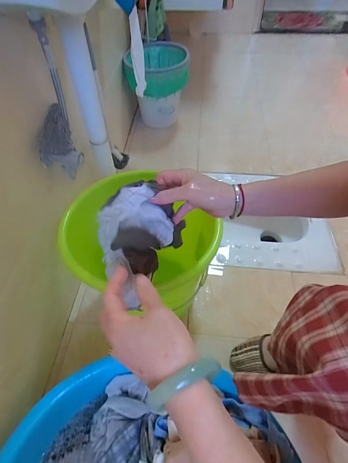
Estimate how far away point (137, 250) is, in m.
0.349
